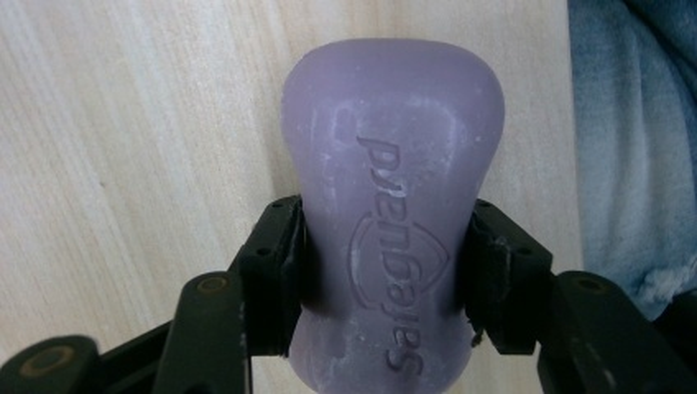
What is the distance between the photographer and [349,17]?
0.096 m

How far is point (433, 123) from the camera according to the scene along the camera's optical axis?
0.200 ft

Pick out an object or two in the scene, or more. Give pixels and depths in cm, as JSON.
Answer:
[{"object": "purple soap bar", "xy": [393, 238], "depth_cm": 6.7}]

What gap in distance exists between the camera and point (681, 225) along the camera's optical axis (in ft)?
0.505

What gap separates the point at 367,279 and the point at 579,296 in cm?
3.7

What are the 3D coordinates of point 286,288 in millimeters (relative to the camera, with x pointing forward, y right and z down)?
(71, -12, 18)

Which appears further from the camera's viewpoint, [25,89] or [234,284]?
[25,89]

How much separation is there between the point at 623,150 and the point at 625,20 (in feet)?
0.176

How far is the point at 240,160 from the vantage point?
0.346 ft

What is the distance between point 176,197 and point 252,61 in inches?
1.83

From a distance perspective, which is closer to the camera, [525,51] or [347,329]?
[347,329]

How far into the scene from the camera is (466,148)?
0.063 meters

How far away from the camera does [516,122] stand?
104 mm

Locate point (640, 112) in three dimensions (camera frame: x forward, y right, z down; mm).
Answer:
(150, 123, -36)

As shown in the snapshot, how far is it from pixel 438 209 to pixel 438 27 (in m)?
0.059

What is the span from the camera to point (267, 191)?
0.108 meters

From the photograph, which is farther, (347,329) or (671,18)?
(671,18)

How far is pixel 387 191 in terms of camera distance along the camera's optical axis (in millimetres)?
65
